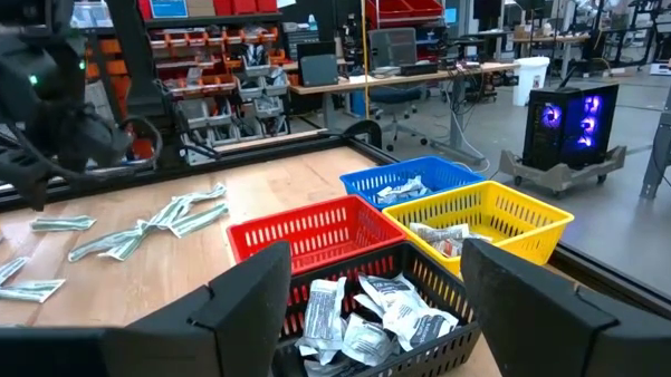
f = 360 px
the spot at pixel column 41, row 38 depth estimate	370 mm
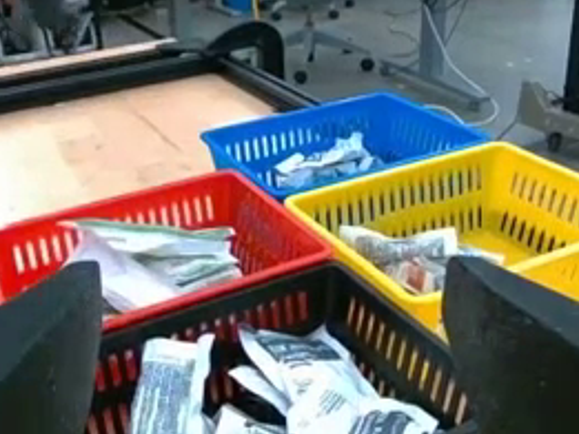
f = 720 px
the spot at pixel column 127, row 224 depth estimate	369 mm
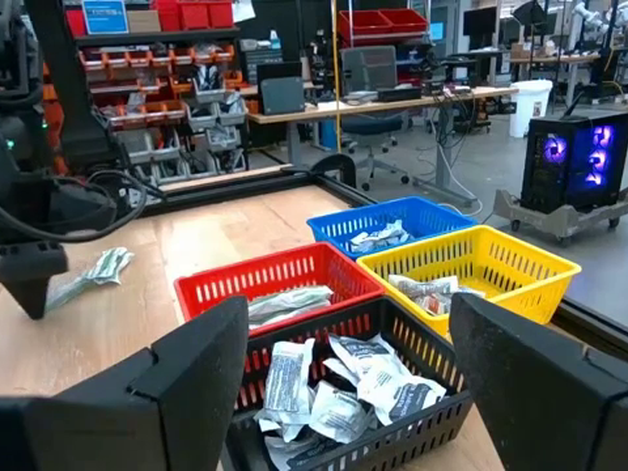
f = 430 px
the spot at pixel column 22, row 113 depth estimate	354 mm
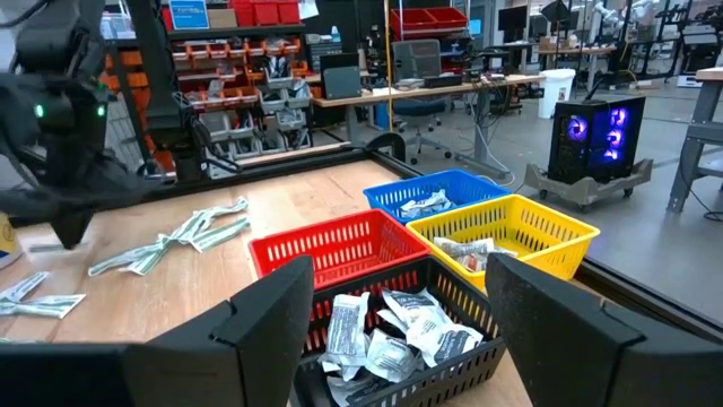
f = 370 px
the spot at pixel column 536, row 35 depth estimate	4596 mm
